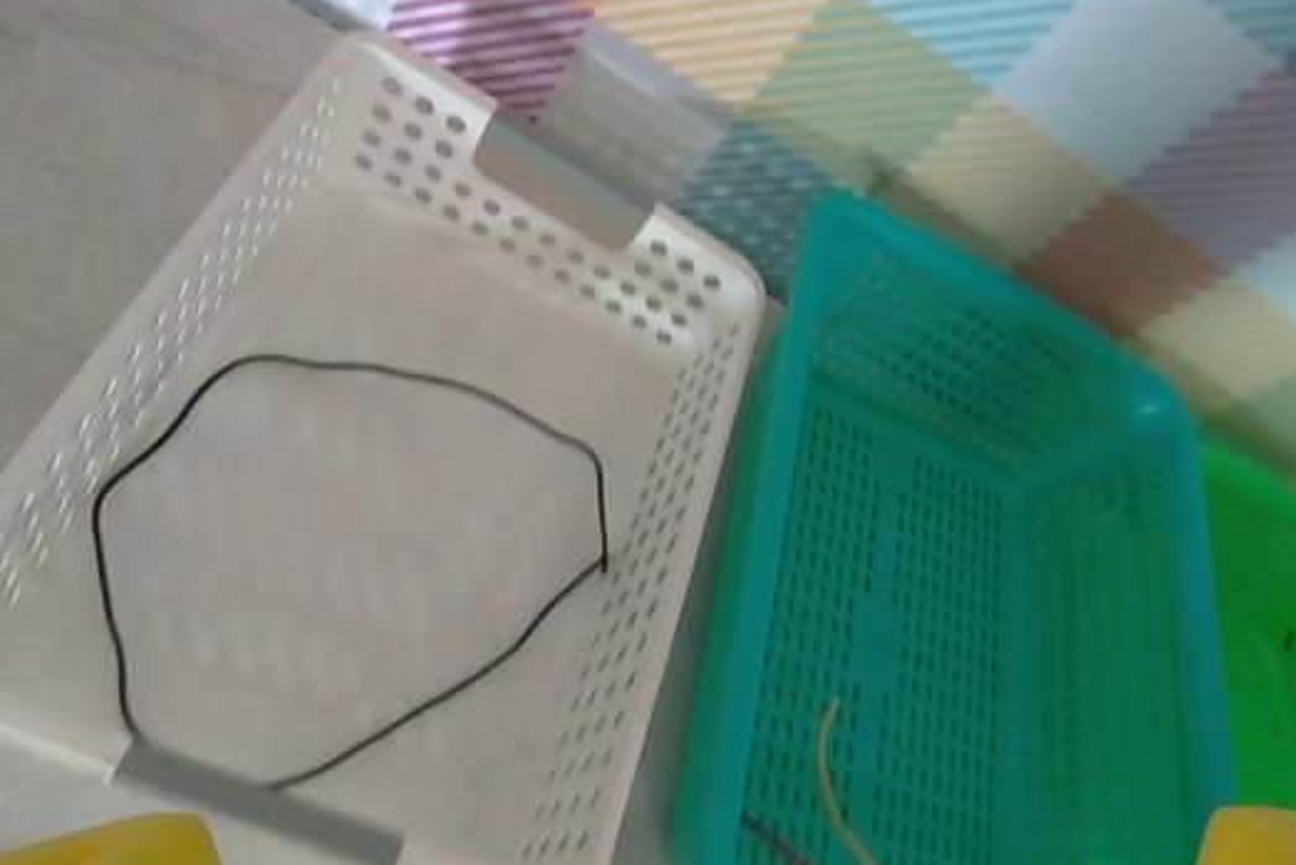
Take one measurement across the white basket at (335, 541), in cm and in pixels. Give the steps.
True size ≈ 21.0 cm
Opposite edges: (94, 354), (693, 562)
Size in the image = √((693 - 94)² + (562 - 354)²) = 634 px
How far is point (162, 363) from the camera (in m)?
0.346
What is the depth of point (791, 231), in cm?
55.9
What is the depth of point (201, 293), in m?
0.347
